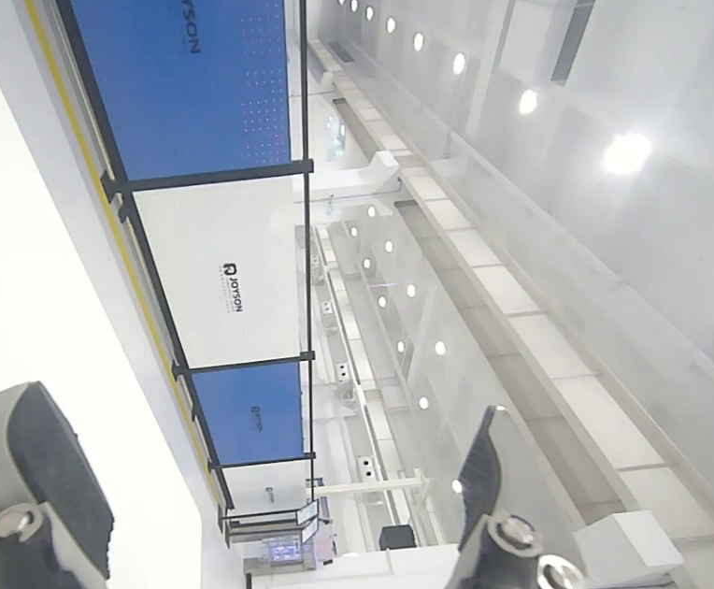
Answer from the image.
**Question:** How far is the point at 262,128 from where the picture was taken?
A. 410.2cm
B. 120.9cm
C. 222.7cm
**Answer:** C

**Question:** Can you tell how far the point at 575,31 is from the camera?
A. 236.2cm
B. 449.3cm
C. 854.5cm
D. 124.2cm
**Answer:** B

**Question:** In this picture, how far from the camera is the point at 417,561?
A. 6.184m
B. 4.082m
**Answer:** B

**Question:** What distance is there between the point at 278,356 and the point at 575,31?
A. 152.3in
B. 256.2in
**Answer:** A

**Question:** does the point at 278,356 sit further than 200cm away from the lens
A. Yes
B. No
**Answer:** A

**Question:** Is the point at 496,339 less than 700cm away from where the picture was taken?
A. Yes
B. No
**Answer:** A

